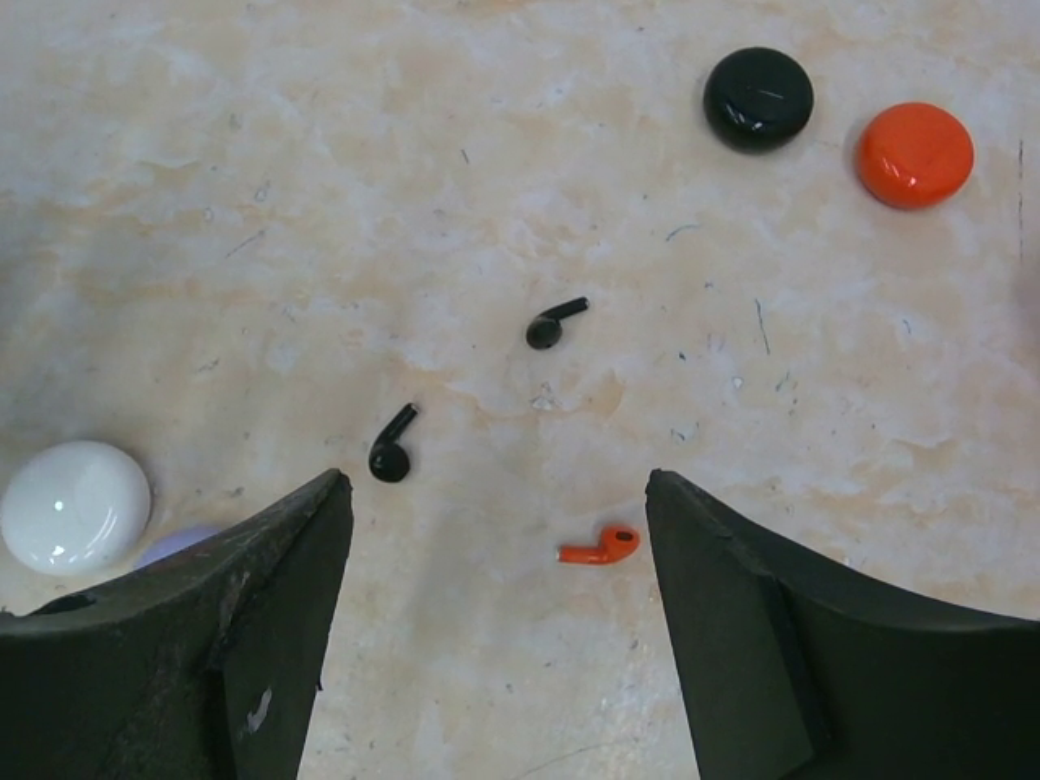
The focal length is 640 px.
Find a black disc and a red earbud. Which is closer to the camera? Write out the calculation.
Black disc: at (759, 98), depth ~ 28.1 cm
Red earbud: at (600, 548), depth ~ 24.9 cm
Compare the depths: 24.9 < 28.1
Closer to the camera: red earbud
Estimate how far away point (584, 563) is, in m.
0.248
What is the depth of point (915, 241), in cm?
29.0
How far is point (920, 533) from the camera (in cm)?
26.0
